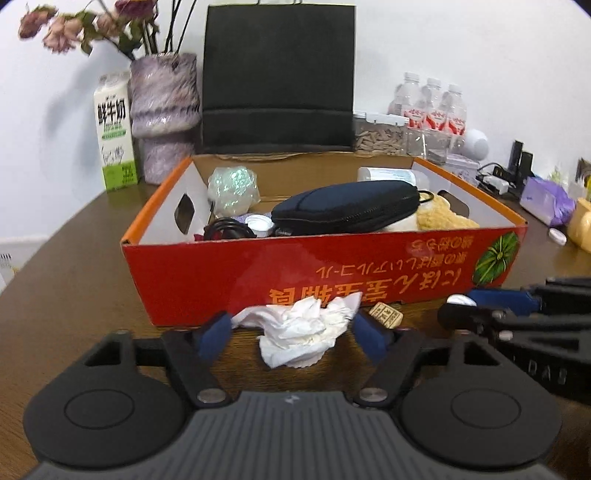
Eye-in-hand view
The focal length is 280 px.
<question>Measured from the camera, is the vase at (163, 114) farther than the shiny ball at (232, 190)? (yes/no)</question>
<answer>Yes</answer>
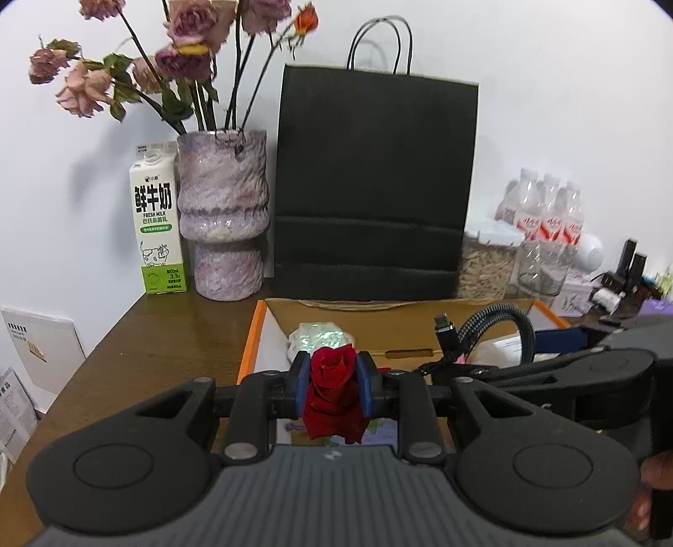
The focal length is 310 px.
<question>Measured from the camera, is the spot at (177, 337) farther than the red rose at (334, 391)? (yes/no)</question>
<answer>Yes</answer>
